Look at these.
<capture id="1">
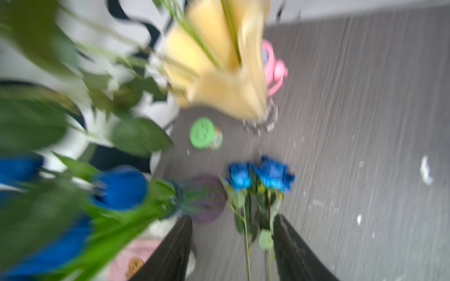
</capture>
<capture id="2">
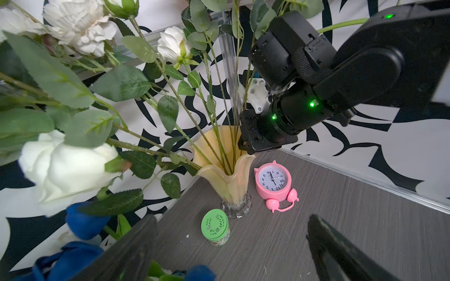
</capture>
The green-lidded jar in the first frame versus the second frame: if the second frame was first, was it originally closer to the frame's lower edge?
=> yes
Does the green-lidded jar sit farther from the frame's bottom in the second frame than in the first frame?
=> no
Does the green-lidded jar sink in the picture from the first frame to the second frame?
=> yes
